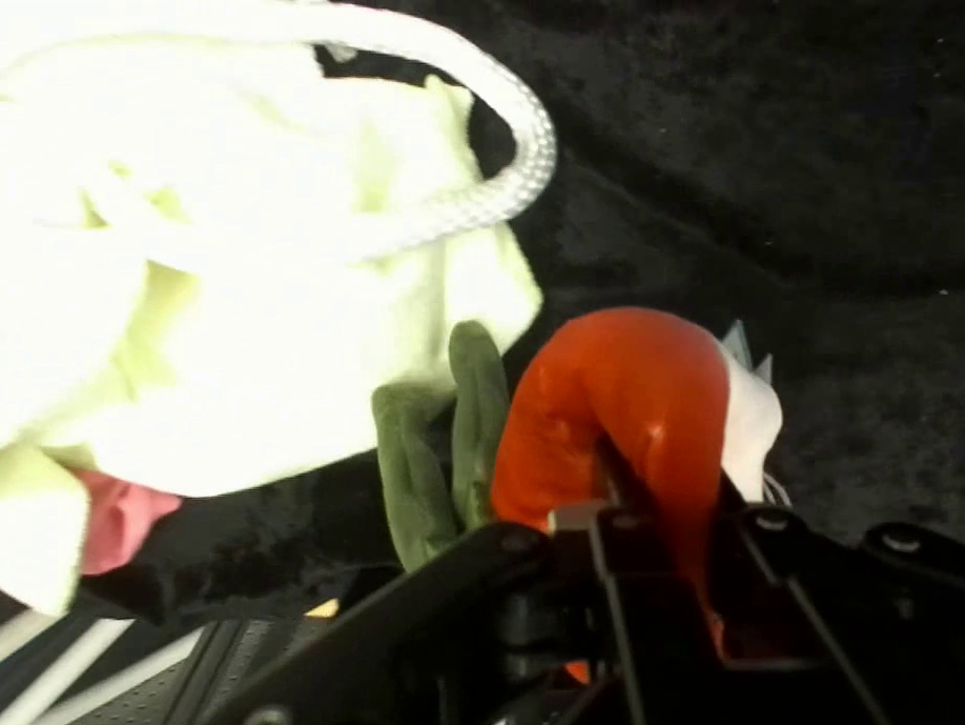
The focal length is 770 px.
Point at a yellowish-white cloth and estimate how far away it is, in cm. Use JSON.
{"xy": [182, 371], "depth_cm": 27.8}
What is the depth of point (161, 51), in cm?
24.3
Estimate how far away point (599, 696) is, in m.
0.091
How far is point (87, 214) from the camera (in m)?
0.260
